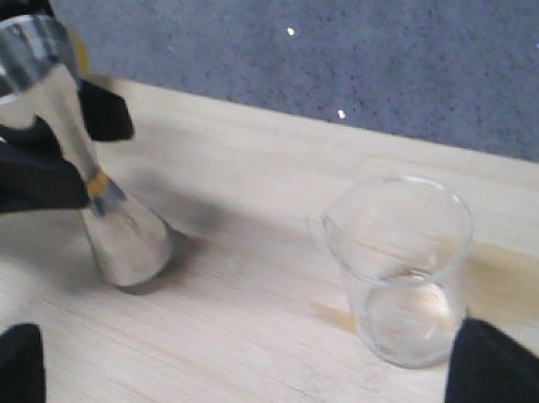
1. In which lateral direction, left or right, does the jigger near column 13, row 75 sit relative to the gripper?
left
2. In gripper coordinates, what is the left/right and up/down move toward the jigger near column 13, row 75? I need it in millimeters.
88 mm to the left and 33 mm up
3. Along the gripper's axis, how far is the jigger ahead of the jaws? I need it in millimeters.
approx. 133 mm
